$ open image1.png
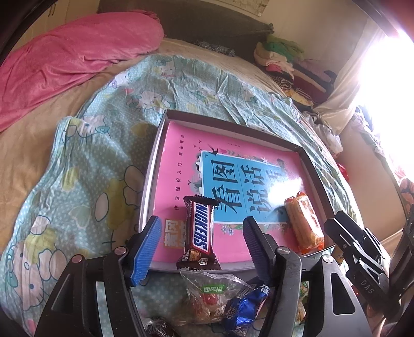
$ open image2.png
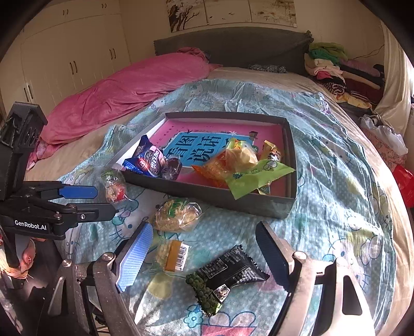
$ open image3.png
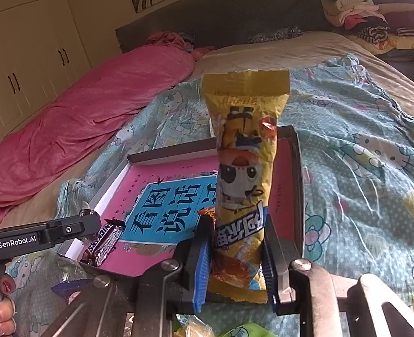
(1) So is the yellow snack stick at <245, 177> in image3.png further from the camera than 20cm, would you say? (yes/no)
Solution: no
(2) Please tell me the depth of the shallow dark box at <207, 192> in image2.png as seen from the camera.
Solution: 18.6cm
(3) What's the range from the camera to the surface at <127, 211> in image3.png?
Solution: 32.5cm
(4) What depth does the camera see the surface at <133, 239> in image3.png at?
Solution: 26.9cm
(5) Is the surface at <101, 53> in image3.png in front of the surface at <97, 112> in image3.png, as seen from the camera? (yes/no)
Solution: no
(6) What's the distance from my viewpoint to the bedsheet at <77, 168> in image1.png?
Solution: 16.2cm
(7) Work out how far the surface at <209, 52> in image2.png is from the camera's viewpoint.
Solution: 156.0cm
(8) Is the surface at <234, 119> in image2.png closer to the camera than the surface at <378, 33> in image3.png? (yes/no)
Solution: yes
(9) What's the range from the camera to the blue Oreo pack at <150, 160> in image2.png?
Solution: 22.3cm
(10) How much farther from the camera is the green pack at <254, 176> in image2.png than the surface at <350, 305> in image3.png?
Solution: 11.1cm
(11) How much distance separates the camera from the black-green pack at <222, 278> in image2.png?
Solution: 12.4cm
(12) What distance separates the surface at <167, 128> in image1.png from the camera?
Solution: 23.7cm
